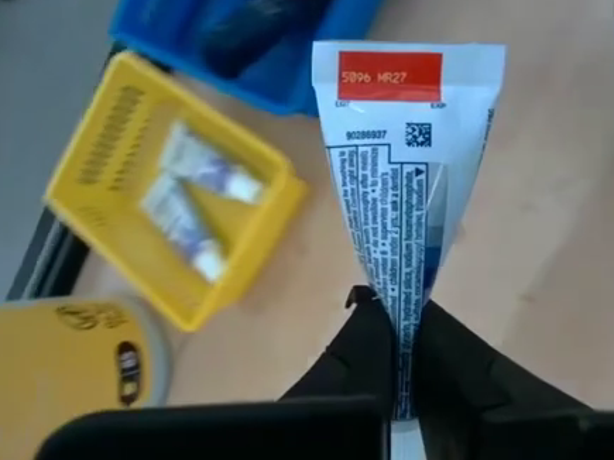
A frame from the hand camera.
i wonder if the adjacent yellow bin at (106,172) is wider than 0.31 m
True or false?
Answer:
False
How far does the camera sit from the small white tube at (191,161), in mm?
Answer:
Measured from the camera, the small white tube at (191,161) is 318 mm away.
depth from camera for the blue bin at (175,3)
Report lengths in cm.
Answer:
The range from the camera to the blue bin at (175,3) is 31.5 cm.
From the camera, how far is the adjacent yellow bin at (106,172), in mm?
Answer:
The adjacent yellow bin at (106,172) lies at roughly 325 mm from the camera.
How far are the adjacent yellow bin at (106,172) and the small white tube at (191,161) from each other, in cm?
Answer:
The distance separating the adjacent yellow bin at (106,172) and the small white tube at (191,161) is roughly 6.4 cm.
